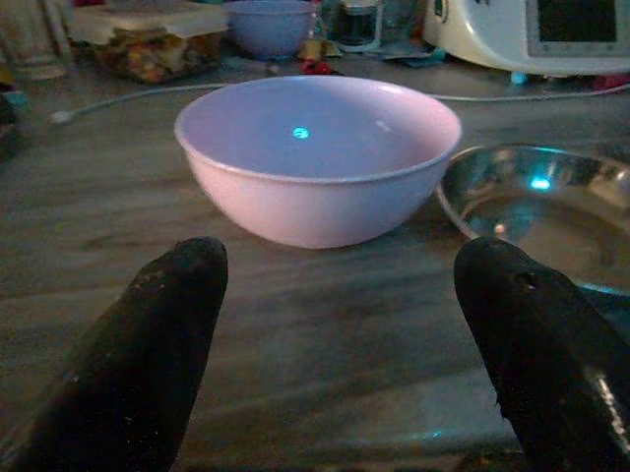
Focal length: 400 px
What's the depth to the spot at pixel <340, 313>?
about 17.6 cm
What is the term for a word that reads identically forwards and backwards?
A palindrome
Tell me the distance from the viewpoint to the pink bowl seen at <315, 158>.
about 24.9 cm
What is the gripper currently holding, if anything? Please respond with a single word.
Nothing
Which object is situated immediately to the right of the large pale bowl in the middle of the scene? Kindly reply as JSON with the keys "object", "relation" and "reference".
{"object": "metal dish", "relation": "next to", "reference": "pale bowl"}
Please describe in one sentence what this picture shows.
A pale pink bowl and a shiny metal dish rest on a streaked, wood-like surface in front of two dark gripper fingers, with containers and a white appliance in the background.
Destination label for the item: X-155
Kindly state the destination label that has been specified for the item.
The specified destination label is X-155.
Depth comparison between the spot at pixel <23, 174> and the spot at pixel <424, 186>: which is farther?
the spot at pixel <23, 174>
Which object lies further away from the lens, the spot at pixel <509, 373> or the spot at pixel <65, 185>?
the spot at pixel <65, 185>
